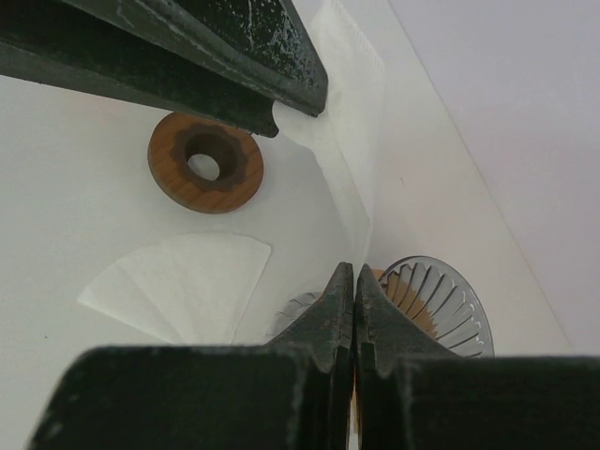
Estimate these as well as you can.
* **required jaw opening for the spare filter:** 10.4 centimeters.
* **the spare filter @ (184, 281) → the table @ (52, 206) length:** 11.0 centimeters.
